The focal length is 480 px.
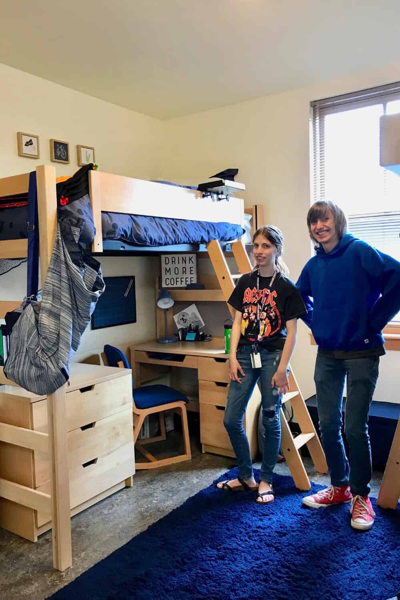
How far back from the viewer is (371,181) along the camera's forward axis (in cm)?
316

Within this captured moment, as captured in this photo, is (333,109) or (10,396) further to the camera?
(333,109)

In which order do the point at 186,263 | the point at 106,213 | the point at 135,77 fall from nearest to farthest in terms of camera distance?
the point at 106,213, the point at 135,77, the point at 186,263

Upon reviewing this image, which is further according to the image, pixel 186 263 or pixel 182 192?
pixel 186 263

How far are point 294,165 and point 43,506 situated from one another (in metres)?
2.63

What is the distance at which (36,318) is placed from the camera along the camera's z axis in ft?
6.27

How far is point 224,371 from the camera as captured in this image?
9.77ft

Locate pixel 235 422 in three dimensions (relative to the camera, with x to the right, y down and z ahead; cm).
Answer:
(18, 63, 247)

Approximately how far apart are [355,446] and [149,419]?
65.0 inches

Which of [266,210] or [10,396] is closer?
[10,396]

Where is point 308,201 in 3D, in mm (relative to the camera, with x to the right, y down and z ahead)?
(755, -688, 3340)

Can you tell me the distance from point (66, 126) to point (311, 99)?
166cm

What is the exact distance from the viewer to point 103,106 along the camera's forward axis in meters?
3.44

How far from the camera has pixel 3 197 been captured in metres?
2.10

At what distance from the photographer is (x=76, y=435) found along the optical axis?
2326mm

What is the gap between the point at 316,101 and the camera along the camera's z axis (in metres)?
3.30

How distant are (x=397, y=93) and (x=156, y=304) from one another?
2252 mm

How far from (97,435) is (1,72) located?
6.93 ft

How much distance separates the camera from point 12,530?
7.36ft

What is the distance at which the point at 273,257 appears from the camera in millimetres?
2414

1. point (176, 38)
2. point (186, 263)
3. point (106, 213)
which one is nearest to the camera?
point (106, 213)

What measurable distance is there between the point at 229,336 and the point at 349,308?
1102 millimetres

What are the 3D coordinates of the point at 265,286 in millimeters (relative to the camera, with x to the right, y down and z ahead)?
(331, -70, 2424)
